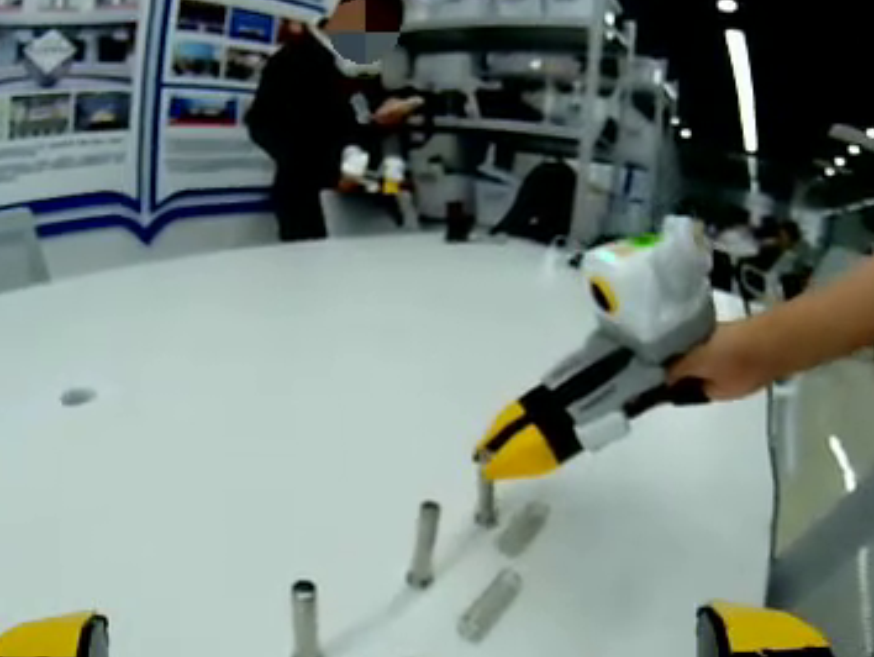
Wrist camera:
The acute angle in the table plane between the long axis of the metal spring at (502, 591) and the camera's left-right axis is 55 degrees.
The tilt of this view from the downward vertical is 72 degrees.
